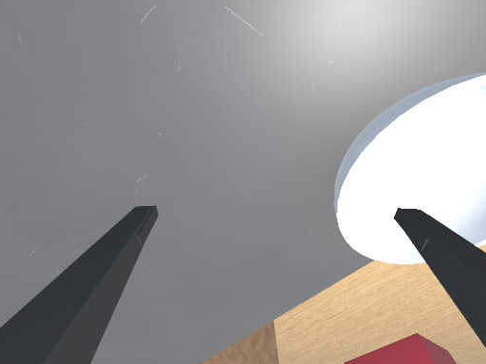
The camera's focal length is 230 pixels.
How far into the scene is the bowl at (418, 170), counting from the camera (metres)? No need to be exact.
Approximately 0.12 metres
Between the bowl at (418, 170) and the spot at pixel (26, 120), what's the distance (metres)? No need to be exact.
Approximately 0.19 metres
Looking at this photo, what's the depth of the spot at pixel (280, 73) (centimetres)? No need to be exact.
Approximately 9 centimetres
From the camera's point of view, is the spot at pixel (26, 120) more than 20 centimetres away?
No
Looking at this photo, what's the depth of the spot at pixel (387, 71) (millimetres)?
Approximately 94 millimetres
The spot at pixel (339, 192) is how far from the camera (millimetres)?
Approximately 89 millimetres
